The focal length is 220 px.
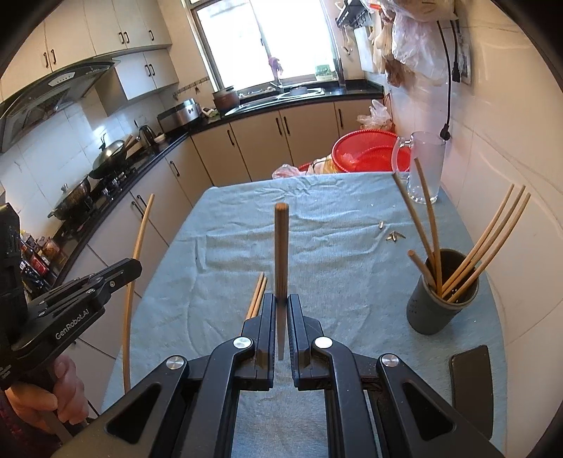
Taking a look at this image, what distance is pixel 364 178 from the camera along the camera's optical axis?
20.22 inches

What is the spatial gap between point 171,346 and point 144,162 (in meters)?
1.290

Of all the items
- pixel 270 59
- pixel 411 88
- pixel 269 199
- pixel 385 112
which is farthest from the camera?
pixel 270 59

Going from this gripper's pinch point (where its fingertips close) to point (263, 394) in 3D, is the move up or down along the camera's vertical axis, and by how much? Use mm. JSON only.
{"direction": "down", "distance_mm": 167}

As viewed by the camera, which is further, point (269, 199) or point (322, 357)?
point (269, 199)

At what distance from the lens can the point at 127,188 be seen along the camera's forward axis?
93.6 cm

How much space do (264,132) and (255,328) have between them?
4.995ft

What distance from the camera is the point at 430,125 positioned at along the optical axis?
55.8 cm

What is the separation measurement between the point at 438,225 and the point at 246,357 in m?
0.453

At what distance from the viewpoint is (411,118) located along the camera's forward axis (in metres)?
0.719

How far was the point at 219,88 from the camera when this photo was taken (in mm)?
1636

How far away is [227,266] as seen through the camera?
1.371 feet

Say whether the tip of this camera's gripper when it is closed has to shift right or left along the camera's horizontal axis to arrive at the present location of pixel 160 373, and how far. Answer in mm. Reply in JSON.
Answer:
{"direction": "left", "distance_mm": 39}

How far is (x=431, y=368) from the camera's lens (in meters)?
0.199

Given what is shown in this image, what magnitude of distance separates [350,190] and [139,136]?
6.131 ft

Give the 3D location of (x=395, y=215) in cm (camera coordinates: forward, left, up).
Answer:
(40.1, -24.8, 6.0)

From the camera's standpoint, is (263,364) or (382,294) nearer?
(263,364)

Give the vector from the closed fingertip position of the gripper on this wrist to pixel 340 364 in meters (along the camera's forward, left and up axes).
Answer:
(-0.067, -0.020, -0.004)

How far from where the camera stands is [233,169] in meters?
1.648

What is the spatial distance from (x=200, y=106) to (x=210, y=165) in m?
0.708

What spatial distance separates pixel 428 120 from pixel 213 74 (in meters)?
1.889

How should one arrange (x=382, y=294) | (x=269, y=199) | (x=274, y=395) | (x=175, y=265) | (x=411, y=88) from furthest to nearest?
(x=411, y=88) → (x=269, y=199) → (x=175, y=265) → (x=382, y=294) → (x=274, y=395)

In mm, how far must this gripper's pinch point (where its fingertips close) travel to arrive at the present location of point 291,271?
247

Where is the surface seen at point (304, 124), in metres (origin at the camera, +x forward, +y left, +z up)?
(1.281, -0.186, 0.800)

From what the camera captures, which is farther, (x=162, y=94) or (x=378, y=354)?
(x=162, y=94)

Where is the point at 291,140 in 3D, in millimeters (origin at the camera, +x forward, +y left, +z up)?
(1386, -103, 725)

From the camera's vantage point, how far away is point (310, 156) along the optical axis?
1457mm
